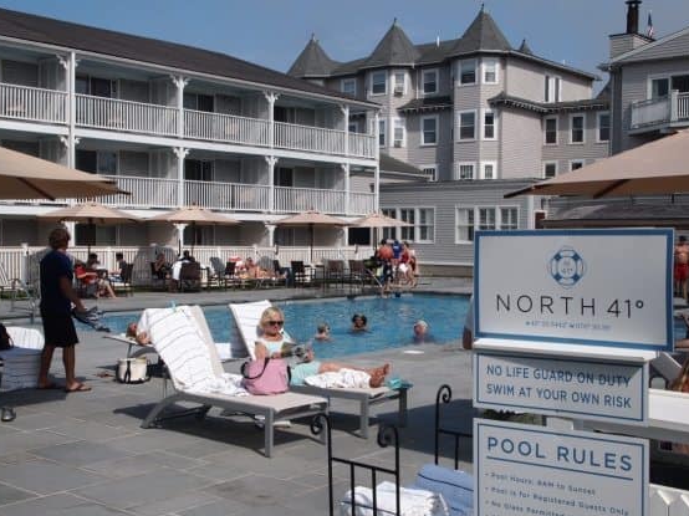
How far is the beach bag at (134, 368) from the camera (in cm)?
1000.8
